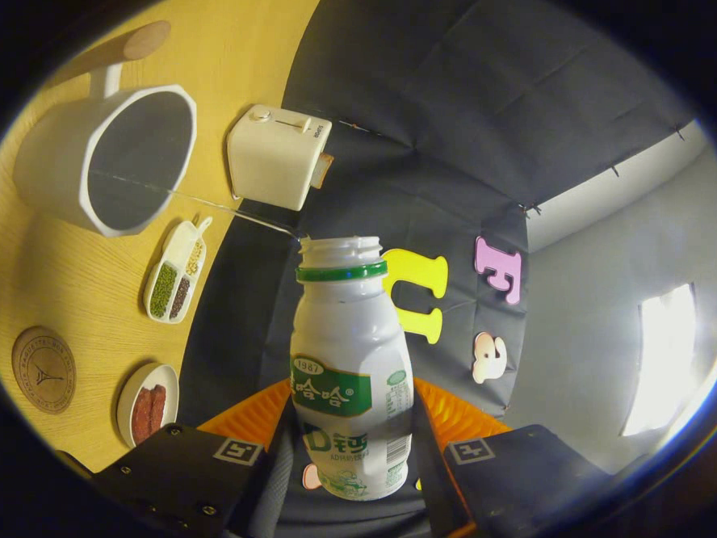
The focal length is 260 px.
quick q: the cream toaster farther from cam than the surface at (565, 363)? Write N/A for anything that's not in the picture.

No

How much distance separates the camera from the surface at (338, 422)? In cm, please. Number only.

9.1

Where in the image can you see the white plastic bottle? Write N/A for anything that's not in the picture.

(350, 362)

